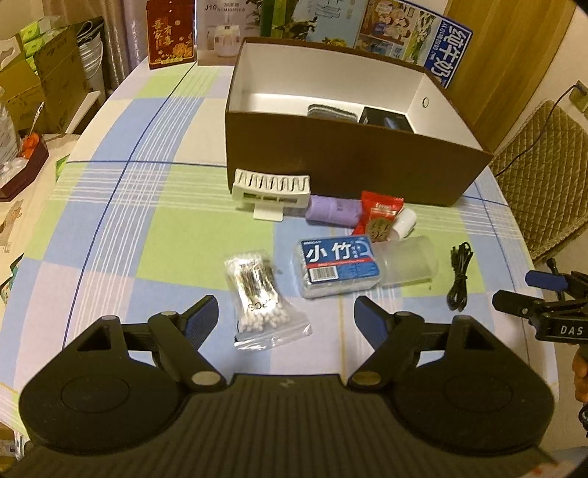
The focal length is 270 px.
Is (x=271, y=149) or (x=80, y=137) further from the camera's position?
(x=80, y=137)

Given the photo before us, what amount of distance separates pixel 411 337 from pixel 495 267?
1.205 ft

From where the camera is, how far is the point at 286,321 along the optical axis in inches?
9.89

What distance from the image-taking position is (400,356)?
6.8cm

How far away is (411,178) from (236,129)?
0.721 ft

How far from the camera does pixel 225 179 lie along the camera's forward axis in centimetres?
34.3

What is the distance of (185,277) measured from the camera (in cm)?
26.5

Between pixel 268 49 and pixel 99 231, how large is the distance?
37.4cm

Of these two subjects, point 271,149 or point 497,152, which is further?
point 497,152

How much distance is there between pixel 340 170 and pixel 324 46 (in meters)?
0.25

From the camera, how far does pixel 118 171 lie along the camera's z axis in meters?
0.33

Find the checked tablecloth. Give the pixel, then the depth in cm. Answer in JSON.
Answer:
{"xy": [154, 235], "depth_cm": 28.6}

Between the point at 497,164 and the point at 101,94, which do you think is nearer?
the point at 497,164

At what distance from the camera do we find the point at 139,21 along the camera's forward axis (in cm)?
98.6

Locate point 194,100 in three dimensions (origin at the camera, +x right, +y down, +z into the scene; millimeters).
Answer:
(-165, -238, 430)

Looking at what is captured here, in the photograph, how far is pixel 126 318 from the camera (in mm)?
229

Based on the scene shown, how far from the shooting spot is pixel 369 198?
28.2cm

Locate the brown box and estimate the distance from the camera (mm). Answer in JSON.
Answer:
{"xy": [330, 165], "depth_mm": 296}

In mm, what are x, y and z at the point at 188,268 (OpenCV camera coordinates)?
(-102, 37, 271)
